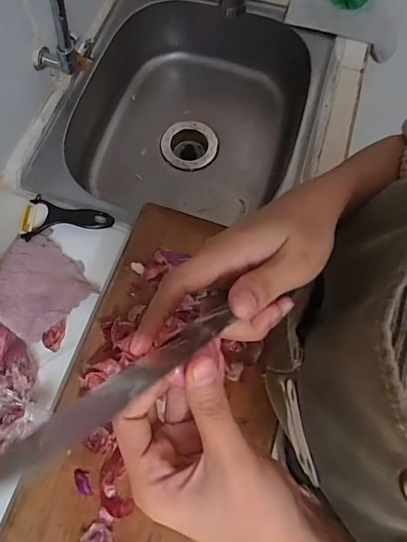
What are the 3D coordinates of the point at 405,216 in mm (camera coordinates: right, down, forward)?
(129, -39, 270)

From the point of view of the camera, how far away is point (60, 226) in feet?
1.670

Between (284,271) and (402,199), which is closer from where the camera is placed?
(284,271)

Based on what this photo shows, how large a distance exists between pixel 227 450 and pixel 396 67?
0.866m

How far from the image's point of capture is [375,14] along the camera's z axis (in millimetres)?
661

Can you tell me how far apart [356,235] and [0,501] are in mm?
461

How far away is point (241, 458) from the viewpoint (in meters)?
0.204

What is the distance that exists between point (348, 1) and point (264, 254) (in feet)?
2.083

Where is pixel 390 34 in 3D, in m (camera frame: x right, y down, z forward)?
(0.346, -0.446, 0.714)

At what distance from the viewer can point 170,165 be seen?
70.9 centimetres

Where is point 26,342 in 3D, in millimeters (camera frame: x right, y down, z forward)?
(-212, 80, 470)

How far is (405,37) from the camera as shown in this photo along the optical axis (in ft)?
2.393

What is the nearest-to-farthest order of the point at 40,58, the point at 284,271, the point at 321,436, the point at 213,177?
the point at 284,271
the point at 321,436
the point at 40,58
the point at 213,177

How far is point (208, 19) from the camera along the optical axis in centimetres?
68.3

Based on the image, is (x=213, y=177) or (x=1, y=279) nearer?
(x=1, y=279)

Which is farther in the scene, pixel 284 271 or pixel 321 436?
pixel 321 436

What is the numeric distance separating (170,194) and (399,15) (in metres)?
0.518

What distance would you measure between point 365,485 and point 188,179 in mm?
548

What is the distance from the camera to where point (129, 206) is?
678 millimetres

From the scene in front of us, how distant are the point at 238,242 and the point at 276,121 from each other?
60.4 cm

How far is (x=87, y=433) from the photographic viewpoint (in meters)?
0.441

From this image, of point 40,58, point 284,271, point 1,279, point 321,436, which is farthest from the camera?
point 40,58

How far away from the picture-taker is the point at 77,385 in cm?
44.7
